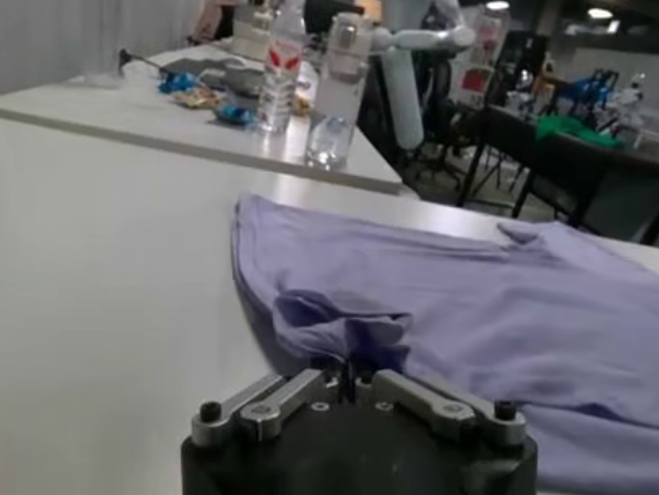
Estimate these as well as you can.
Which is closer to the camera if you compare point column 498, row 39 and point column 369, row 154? Point column 369, row 154
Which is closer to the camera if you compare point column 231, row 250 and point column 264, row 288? Point column 264, row 288
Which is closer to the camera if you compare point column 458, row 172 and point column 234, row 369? Point column 234, row 369
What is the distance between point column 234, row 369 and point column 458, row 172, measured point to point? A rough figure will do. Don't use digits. Four hundred nine centimetres
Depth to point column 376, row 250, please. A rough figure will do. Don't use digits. Forty-three centimetres
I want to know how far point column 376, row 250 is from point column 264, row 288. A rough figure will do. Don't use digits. Fifteen centimetres
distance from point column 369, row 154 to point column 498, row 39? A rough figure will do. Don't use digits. Four hundred ninety-seven centimetres
